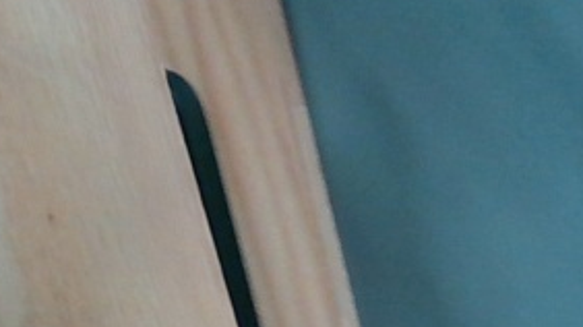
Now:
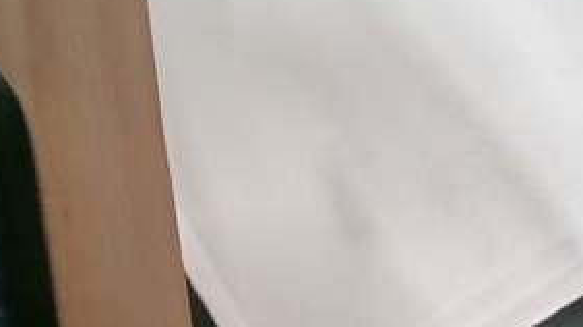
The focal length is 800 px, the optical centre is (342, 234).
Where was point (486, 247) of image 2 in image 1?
out of view
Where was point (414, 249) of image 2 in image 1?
out of view
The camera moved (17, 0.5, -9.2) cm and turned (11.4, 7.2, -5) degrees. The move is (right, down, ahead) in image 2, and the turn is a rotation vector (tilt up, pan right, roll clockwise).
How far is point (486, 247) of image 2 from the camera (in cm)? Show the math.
Same point in image 1: out of view, so can't triangulate
Estimated depth ≈ 35.8 cm
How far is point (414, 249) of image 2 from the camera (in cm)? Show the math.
Same point in image 1: out of view, so can't triangulate
Estimated depth ≈ 37.0 cm
